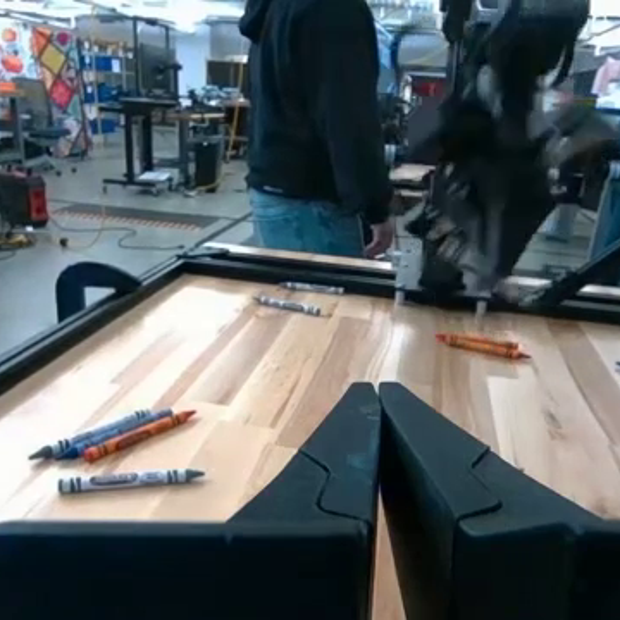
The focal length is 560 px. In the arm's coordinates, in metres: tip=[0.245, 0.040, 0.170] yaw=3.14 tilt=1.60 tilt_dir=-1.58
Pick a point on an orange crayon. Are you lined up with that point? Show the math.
Orange crayon: pixel (159, 427)
Where the gripper would land, going straight down: below the picture
Offset right in the picture ≈ -0.131 m
Offset up in the picture ≈ 0.282 m
Picture right, in the arm's axes = (cos(yaw), sin(yaw)) = (cos(3.14), sin(3.14)) = (-1.000, 0.002)
Picture up, in the arm's axes = (-sin(yaw), cos(yaw)) = (-0.002, -1.000)
Move = offset right × picture right + offset up × picture up = -0.131 × (-1.000, 0.002) + 0.282 × (-0.002, -1.000) = (0.130, -0.282) m
New position = tip + move = (0.245, 0.040) + (0.130, -0.282) = (0.375, -0.242) m
Distance to move = √(0.130² + (-0.282)²) = 0.311 m
Lined up (within 0.02 m)? 0.311 ≥ 0.02, so no
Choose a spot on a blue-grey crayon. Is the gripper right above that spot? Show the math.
Blue-grey crayon: pixel (166, 476)
Where the gripper would land, going straight down: below the picture
Offset right in the picture ≈ -0.109 m
Offset up in the picture ≈ 0.223 m
Picture right, in the arm's axes = (cos(yaw), sin(yaw)) = (cos(3.14), sin(3.14)) = (-1.000, 0.002)
Picture up, in the arm's axes = (-sin(yaw), cos(yaw)) = (-0.002, -1.000)
Move = offset right × picture right + offset up × picture up = -0.109 × (-1.000, 0.002) + 0.223 × (-0.002, -1.000) = (0.109, -0.223) m
New position = tip + move = (0.245, 0.040) + (0.109, -0.223) = (0.354, -0.183) m
Distance to move = √(0.109² + (-0.223)²) = 0.248 m
Lined up (within 0.02 m)? 0.248 ≥ 0.02, so no
